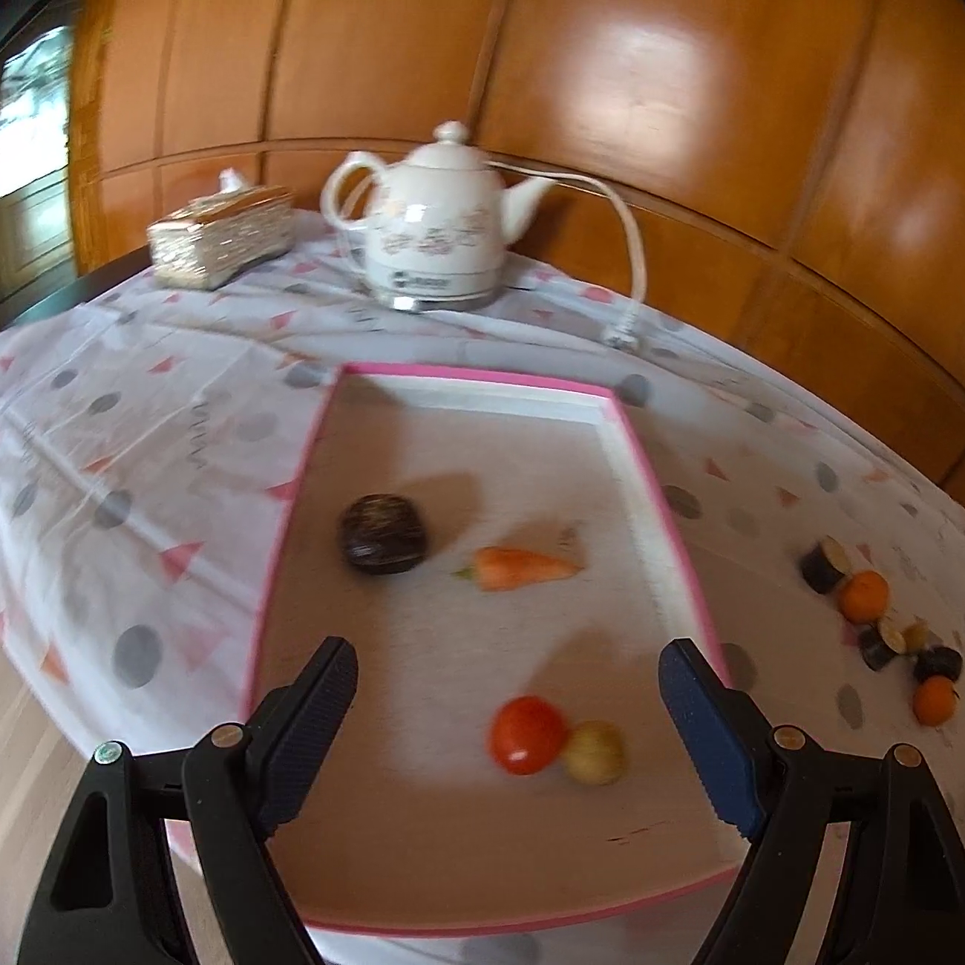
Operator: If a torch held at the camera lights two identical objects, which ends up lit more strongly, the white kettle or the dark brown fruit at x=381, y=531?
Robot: the dark brown fruit
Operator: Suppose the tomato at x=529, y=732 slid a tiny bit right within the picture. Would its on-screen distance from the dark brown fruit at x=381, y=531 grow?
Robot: yes
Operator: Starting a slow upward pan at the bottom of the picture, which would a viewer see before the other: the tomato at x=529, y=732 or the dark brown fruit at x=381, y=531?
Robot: the tomato
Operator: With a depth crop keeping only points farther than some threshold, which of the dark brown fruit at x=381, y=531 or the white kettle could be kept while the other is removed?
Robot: the white kettle
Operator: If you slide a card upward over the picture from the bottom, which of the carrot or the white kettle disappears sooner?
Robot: the carrot
